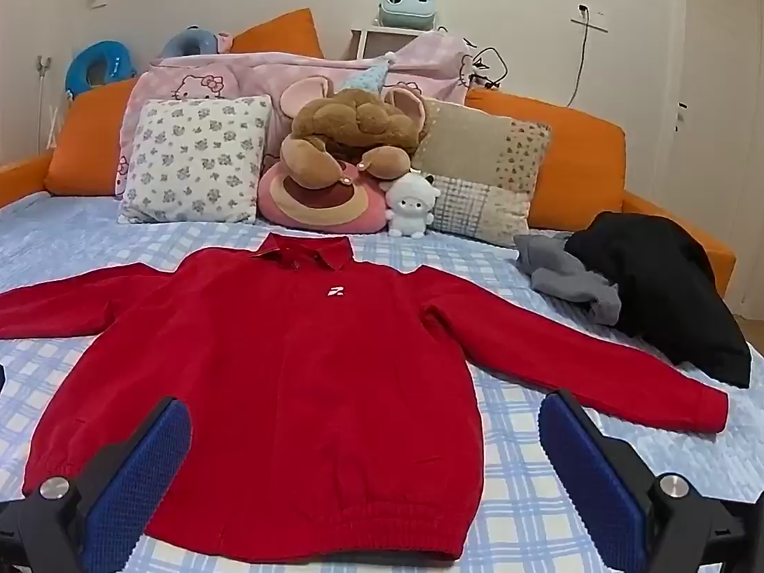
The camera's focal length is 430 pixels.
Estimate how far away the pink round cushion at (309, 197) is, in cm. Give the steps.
Real size ≈ 32.9 cm
Opposite edges: (257, 195), (384, 200)
Size in pixels = √((384 − 257)² + (200 − 195)²) = 127 px
Depth = focal length × real size / size in pixels = 430 × 32.9 / 127 = 111.4 cm
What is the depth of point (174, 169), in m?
1.03
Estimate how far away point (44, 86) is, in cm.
139.6
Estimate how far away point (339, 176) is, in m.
1.05
